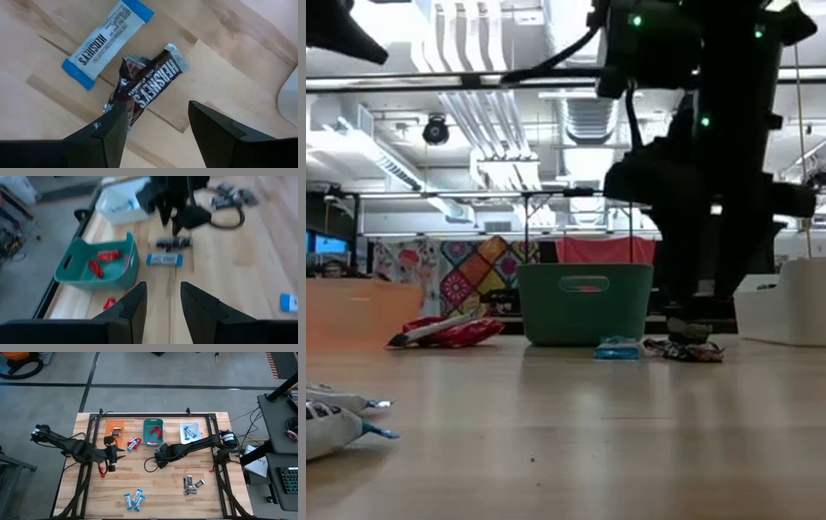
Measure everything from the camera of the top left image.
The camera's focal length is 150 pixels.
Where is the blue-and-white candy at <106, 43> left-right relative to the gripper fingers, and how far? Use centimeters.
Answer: Maybe 4.7 centimeters left.
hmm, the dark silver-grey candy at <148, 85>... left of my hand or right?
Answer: Left, judging by the image.
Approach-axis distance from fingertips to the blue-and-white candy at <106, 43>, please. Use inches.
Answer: Something like 1.6 inches.
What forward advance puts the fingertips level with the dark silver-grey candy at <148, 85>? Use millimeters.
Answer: Roughly 27 millimeters ahead of the tips.
